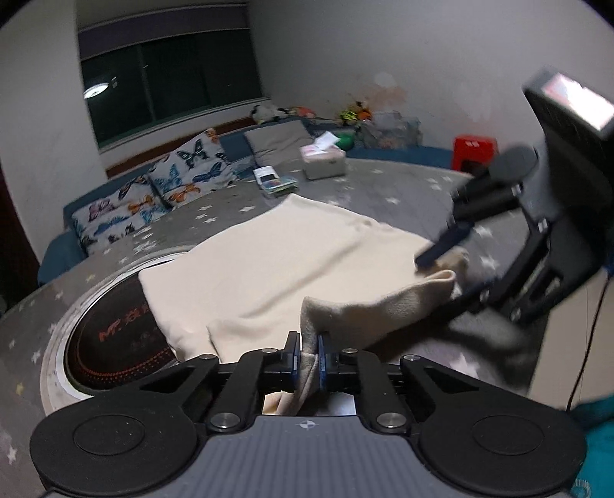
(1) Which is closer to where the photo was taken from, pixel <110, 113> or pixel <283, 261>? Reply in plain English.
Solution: Pixel <283, 261> is nearer the lens.
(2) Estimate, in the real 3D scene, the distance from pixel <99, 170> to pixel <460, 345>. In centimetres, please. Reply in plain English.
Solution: I'd say 226.7cm.
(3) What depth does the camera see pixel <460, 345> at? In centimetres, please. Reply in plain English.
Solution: 17.9cm or so.
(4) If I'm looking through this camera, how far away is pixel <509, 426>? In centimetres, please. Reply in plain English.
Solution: Estimated at 4.7cm.
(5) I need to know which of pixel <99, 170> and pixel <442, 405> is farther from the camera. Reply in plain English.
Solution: That would be pixel <99, 170>.
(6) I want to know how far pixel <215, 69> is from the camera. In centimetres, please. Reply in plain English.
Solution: Close to 246.5cm.
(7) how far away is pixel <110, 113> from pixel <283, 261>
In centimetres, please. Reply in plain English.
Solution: Best guess: 284.2cm.
